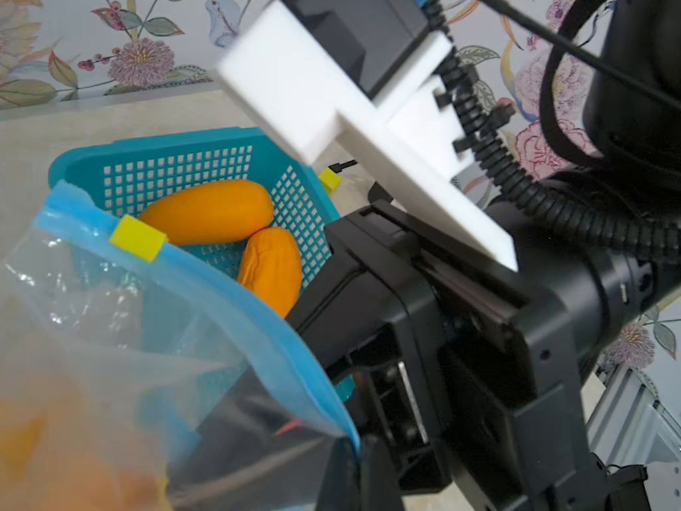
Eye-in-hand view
Is the surface at x=622, y=382 out past 58 cm from the camera?
Answer: Yes
How far apart, point to point, are the surface at x=577, y=245 and the surface at x=262, y=170 in cm?
Answer: Close to 48.1 cm.
How far away from the viewer does the surface at x=587, y=487 sit in cm?
Answer: Somewhere near 11.6 cm.
closer to camera: the surface at x=577, y=245 or the surface at x=262, y=170?
Answer: Pretty sure it's the surface at x=577, y=245.
